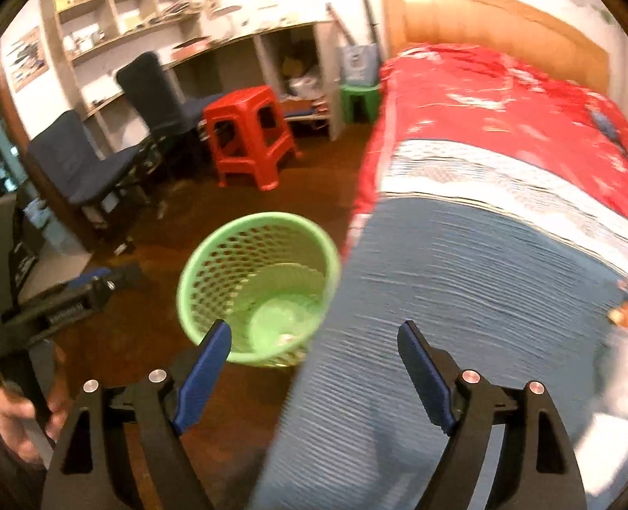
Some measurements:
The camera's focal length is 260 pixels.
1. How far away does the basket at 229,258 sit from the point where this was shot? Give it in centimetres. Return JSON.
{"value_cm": 49.0}
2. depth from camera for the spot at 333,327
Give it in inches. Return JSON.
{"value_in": 9.1}
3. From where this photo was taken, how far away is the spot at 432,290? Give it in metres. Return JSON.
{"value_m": 0.209}
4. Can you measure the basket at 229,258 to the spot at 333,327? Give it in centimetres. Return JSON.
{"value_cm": 32.5}
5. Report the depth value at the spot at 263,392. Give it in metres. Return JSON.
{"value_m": 0.644}
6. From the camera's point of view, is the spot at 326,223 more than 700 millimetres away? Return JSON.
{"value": true}
